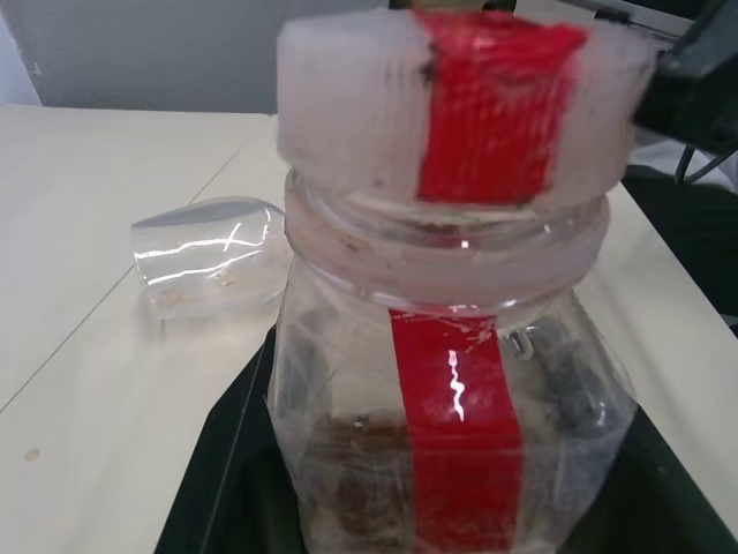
nearer the camera, the surface at <684, 397> or the surface at <25, 52>: the surface at <684, 397>
the surface at <38, 84> observed depth: 70.9 cm
closest between the surface at <133, 427> and the surface at <234, 176>: the surface at <133, 427>
3D dist the surface at <60, 426> to the surface at <38, 84>: 71.0 cm
closer: the surface at <60, 426> or the surface at <303, 508>: the surface at <303, 508>
